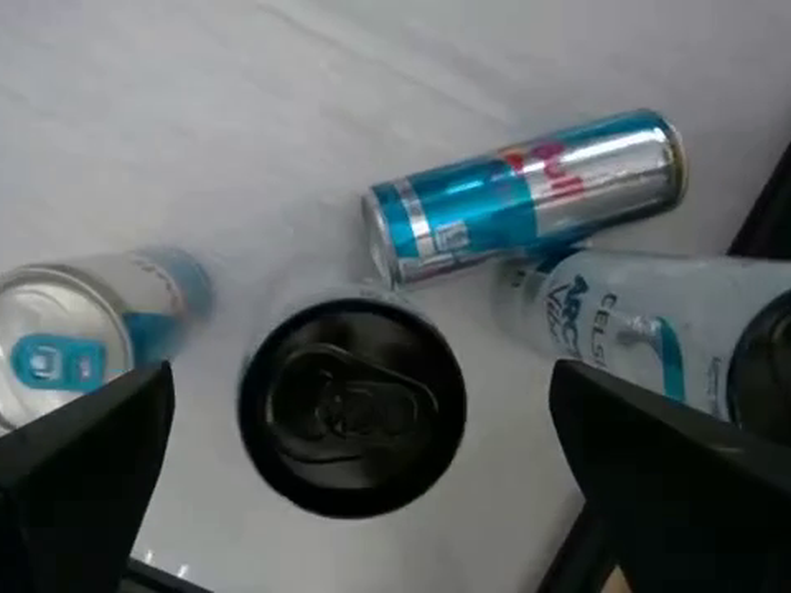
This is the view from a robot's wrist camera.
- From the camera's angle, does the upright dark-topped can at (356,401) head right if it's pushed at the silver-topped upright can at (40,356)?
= no
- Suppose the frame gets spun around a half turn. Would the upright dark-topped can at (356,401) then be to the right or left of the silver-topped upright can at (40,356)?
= left
